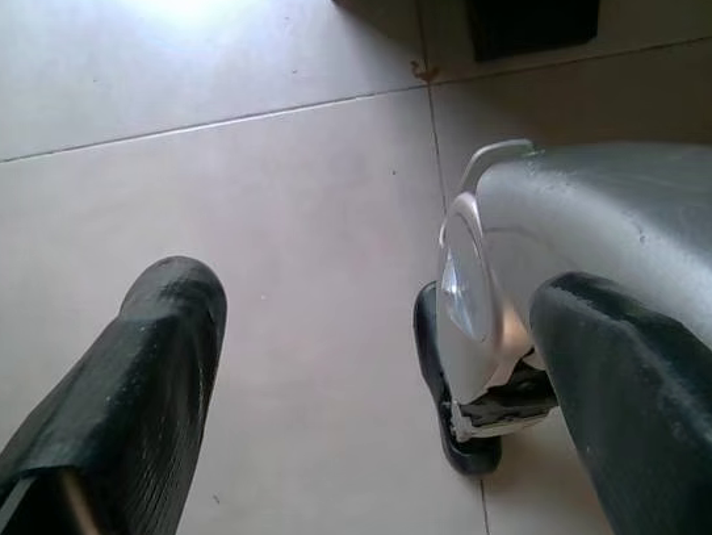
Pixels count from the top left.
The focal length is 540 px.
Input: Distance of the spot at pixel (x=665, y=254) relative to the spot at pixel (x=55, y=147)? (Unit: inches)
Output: Roughly 24.9 in in a straight line.
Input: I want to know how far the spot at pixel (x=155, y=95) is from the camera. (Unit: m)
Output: It's about 0.573 m away.
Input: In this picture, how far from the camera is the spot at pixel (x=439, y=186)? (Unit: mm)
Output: I'd say 547 mm.
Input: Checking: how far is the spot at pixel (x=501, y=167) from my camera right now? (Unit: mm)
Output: The camera is 214 mm from the spot at pixel (x=501, y=167).
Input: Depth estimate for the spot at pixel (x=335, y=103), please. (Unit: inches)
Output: About 21.9 in from the camera.
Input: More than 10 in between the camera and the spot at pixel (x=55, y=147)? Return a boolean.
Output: true
